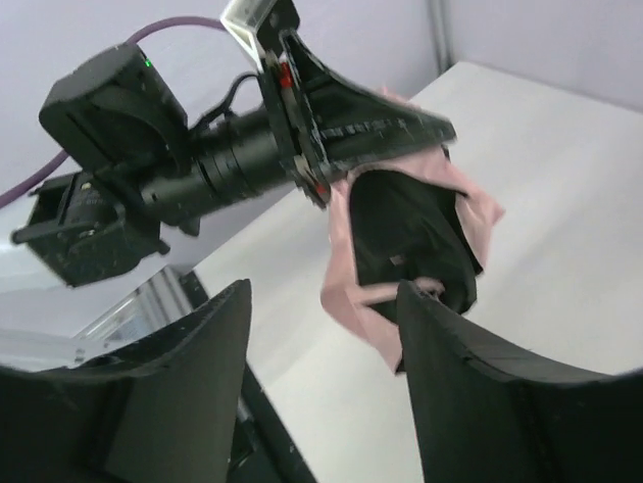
[request] Need depth of point (376, 394) from the camera. [meters] Tell me briefly.
[reply] 0.496 metres.
[request] what is distance of point (582, 300) to the camera
[meters] Answer in a sentence.
[reply] It's roughly 0.467 metres from the lens.
[request] distance from camera to point (599, 354)? [meters] Tell me briefly.
[reply] Looks like 0.427 metres.
[request] Give me the depth of point (230, 379). [meters] Tell me briefly.
[reply] Maybe 0.114 metres.
[request] please estimate depth for point (367, 46)
[meters] Answer in a sentence.
[reply] The depth is 0.760 metres.
